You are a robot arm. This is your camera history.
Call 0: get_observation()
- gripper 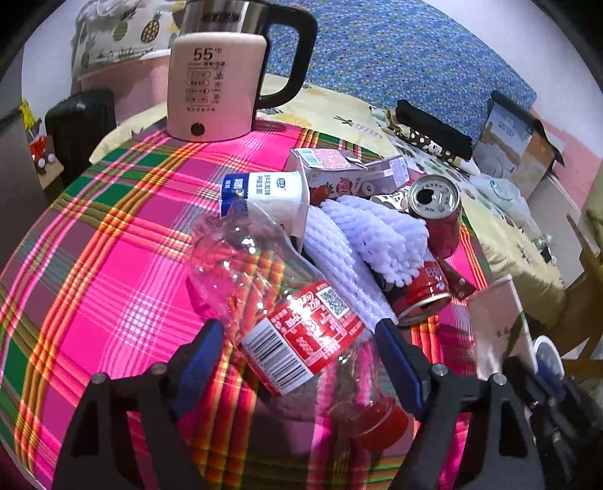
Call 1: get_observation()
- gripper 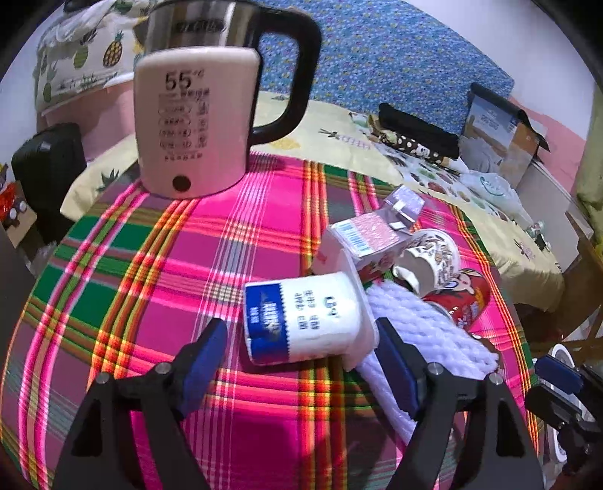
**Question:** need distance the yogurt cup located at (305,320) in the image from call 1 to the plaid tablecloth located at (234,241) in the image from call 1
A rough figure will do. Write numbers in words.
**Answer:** one hundred fifteen millimetres

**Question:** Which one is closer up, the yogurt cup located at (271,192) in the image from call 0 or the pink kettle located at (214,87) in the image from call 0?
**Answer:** the yogurt cup

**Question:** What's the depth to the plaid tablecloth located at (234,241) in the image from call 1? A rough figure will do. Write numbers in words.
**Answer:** one hundred ninety-eight millimetres

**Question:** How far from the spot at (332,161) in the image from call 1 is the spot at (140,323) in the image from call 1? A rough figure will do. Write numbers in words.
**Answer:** five hundred fifty millimetres

